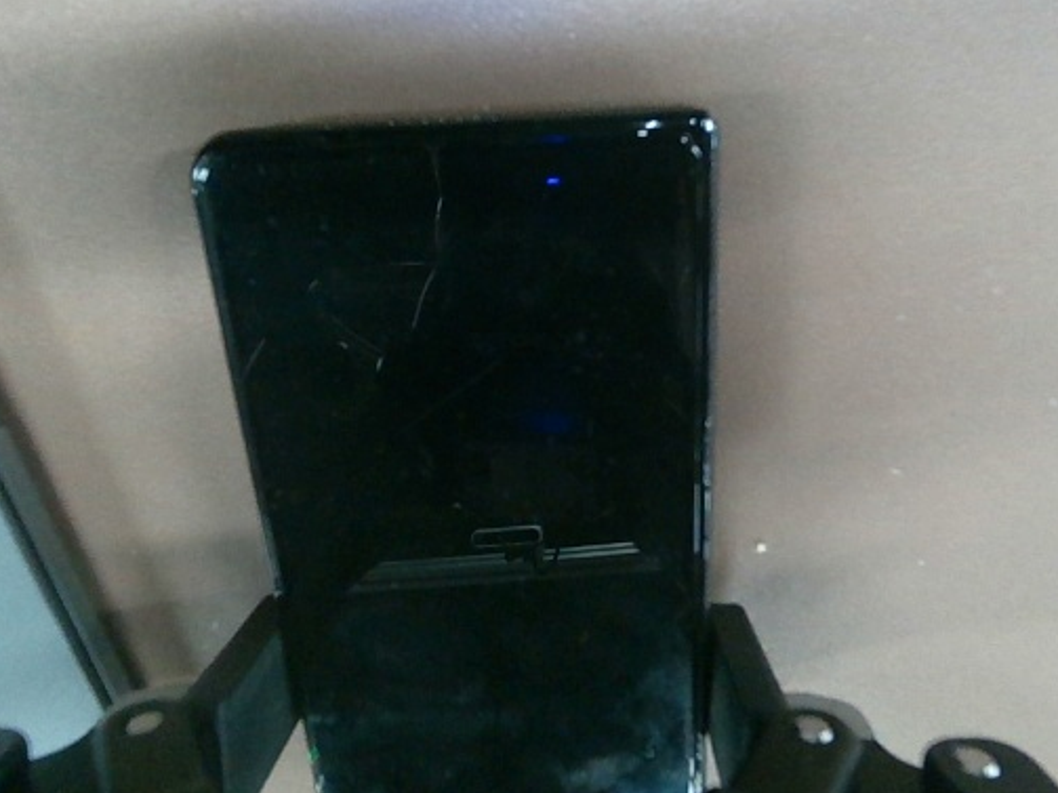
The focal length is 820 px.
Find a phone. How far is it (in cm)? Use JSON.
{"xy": [463, 306], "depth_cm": 11.4}
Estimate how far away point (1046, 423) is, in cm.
13.9
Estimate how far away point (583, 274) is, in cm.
11.3
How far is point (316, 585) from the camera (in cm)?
12.8
